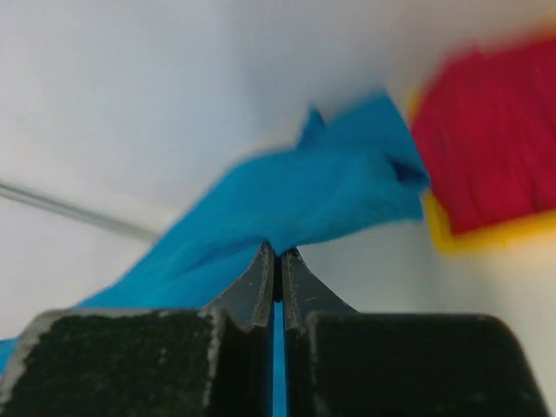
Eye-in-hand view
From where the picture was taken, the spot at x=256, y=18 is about 416 millimeters away.
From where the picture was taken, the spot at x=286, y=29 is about 427 millimeters away.
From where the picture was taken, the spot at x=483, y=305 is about 405 millimeters away.
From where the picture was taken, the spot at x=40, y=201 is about 832 millimeters away.
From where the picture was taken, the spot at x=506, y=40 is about 425 millimeters away.
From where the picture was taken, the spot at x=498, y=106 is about 432 millimeters away.
